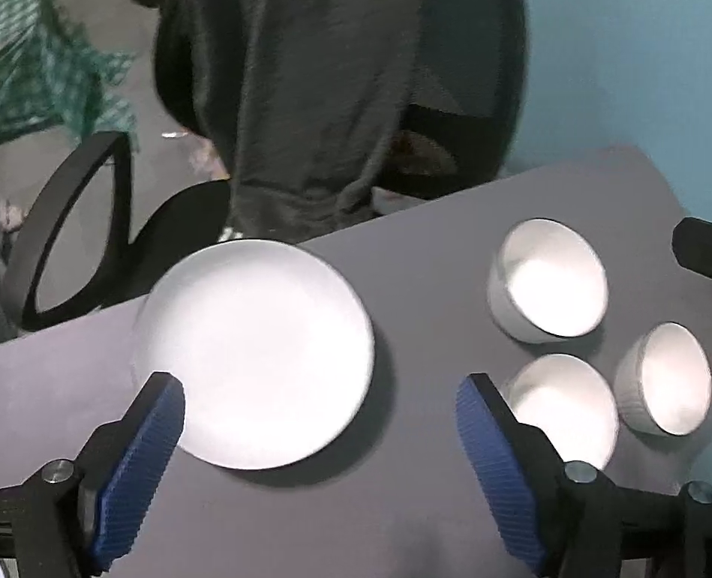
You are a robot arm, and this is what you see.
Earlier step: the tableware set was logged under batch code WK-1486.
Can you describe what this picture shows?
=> A gripper with blue ridged pads is over a grey table holding a white plate and three small white bowls or cups, with a black chair draped in dark cloth behind it.
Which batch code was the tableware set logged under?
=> WK-1486
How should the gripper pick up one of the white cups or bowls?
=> Gently, by its rim or sides
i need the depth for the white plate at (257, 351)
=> 34.6 cm.
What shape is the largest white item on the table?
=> Round
